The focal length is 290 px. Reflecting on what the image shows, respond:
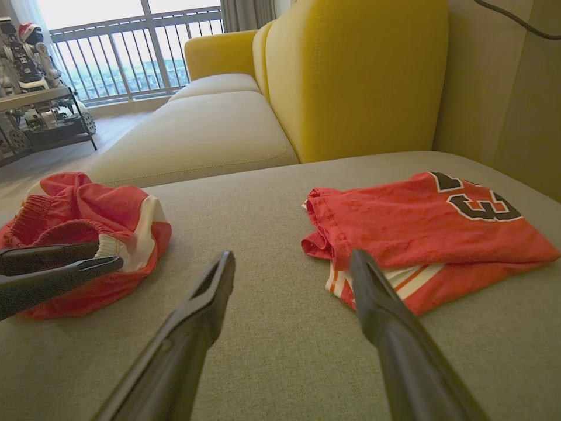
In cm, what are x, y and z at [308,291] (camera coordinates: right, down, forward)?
(2.5, 7.2, 25.1)

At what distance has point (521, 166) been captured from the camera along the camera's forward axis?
1.847 feet

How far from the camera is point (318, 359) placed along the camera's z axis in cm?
20.2

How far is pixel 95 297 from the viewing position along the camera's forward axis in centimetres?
24.8

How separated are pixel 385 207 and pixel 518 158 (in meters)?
0.456

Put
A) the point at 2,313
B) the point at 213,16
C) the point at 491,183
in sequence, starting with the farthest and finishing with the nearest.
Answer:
the point at 213,16
the point at 491,183
the point at 2,313

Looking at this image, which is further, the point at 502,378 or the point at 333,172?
the point at 333,172

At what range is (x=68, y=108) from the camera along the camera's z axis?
9.056 ft

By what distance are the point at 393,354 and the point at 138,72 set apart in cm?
441.7

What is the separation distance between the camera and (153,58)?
3670 mm

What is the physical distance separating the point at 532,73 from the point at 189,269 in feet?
2.045

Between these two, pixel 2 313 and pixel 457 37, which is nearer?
pixel 2 313

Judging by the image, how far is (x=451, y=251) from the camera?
246 millimetres

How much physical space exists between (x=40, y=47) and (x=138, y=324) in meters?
3.292

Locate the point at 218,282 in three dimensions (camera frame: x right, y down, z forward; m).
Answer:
(-0.020, 0.023, 0.090)

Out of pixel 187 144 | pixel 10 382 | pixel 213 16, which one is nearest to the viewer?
pixel 10 382

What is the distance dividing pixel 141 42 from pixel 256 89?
2.659m

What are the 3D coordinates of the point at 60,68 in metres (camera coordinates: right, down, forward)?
(-2.572, -1.657, 3.476)

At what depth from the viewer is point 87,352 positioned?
8.71 inches

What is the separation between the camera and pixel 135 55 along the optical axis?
3636mm

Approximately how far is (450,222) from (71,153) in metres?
2.763

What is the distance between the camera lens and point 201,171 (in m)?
0.697

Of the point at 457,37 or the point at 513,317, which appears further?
the point at 457,37
